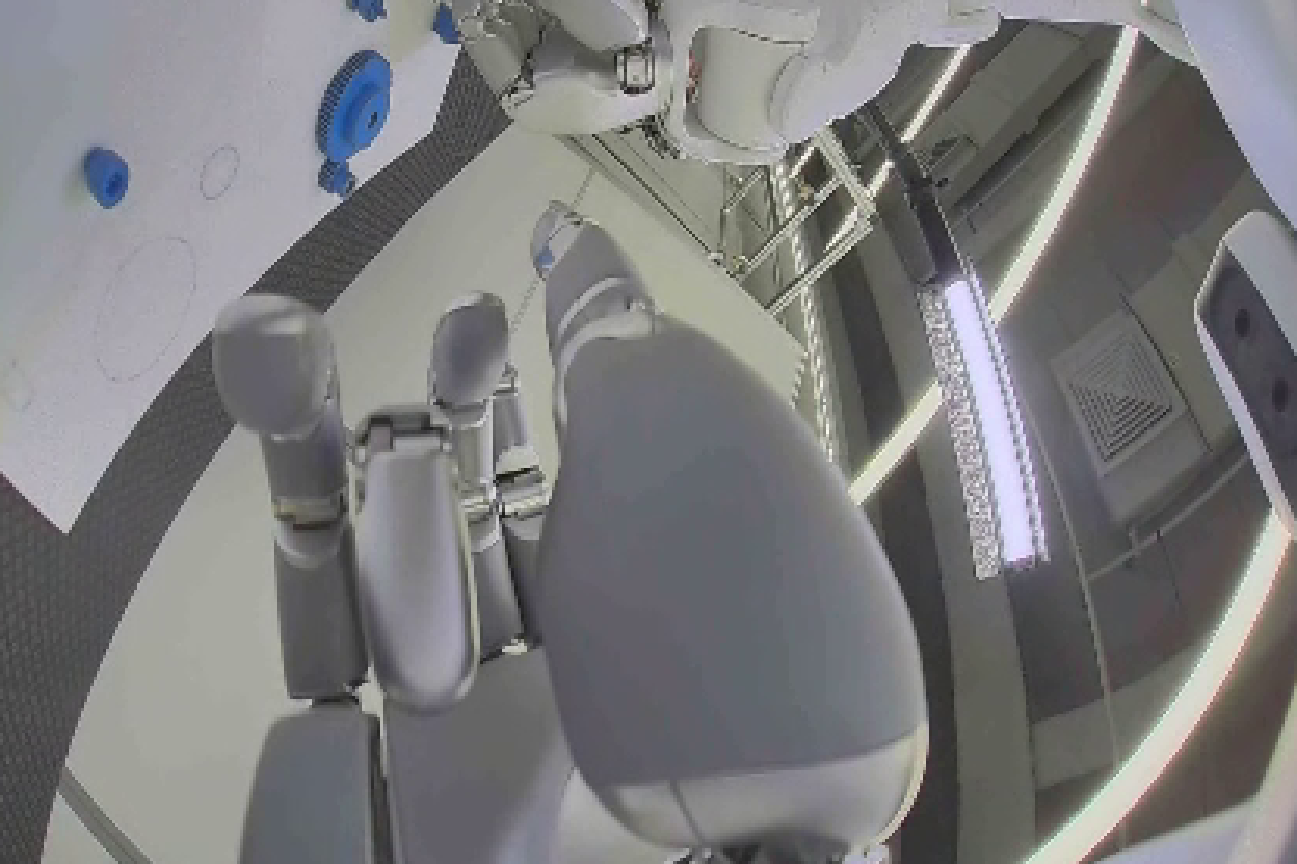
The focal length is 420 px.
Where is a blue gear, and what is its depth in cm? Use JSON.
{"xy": [356, 104], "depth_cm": 21.4}
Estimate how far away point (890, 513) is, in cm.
218.1
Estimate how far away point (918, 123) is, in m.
2.17
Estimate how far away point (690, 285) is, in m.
1.23
